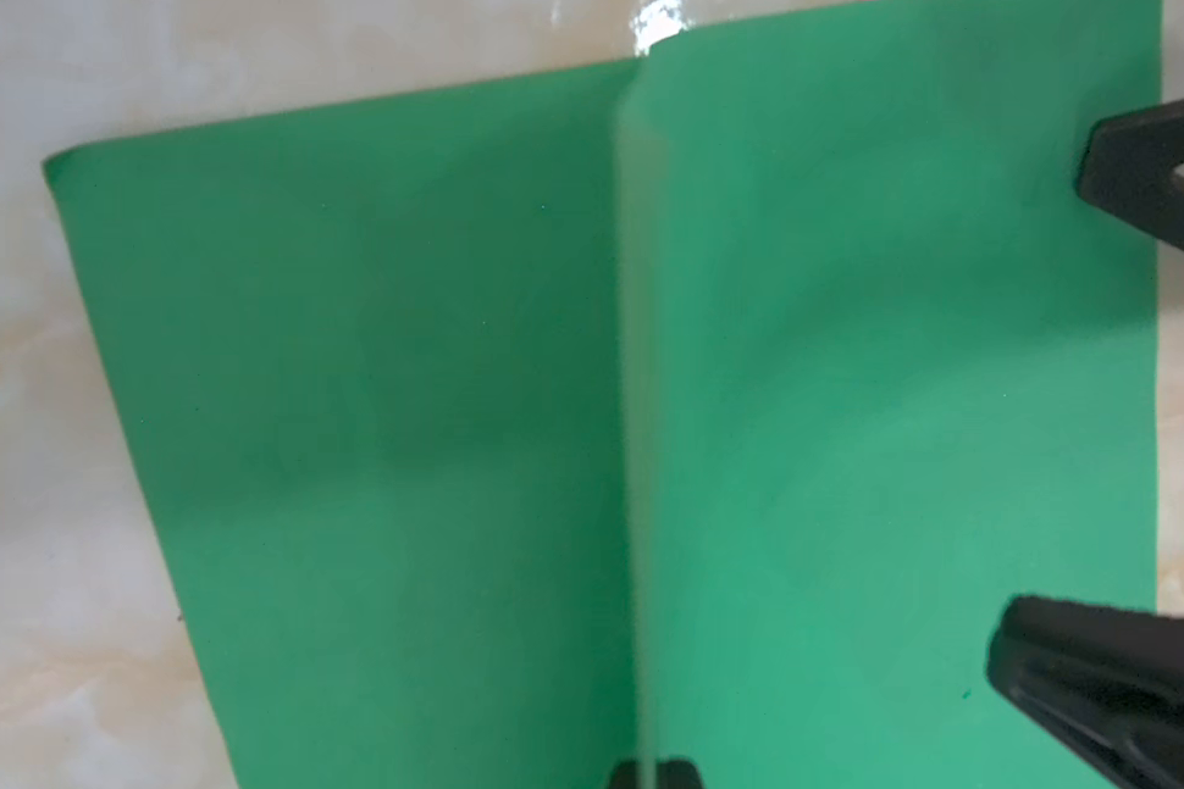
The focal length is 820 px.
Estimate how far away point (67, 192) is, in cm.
12.0
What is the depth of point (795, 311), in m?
0.148
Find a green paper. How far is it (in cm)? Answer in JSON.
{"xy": [770, 229], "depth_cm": 14.4}
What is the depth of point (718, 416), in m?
0.150
